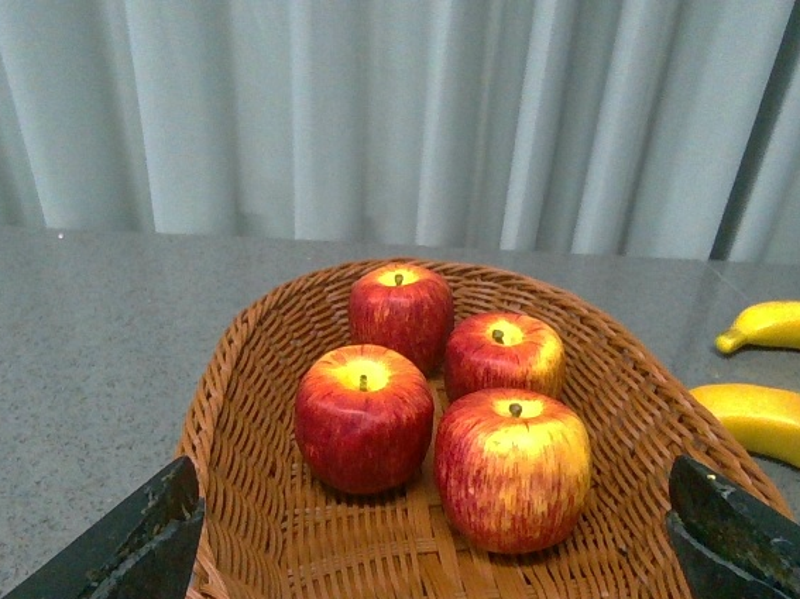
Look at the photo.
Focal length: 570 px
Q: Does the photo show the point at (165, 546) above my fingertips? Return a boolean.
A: False.
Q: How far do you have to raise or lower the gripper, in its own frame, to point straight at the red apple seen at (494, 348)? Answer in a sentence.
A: The up/down offset of the red apple seen at (494, 348) from the tool axis, in the gripper's own frame, is 8.4 cm down.
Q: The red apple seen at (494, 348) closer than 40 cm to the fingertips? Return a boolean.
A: True
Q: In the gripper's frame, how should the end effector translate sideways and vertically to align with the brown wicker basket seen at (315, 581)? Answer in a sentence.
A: Aligning the claw with the brown wicker basket seen at (315, 581) in the tool frame takes 3.4 cm to the left and 13.9 cm down.
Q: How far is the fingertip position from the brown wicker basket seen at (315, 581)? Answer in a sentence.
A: The fingertips are 16.4 cm from the brown wicker basket seen at (315, 581).
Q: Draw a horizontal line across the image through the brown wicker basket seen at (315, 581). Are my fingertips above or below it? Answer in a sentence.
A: The fingertips appear above the brown wicker basket seen at (315, 581) in the image.
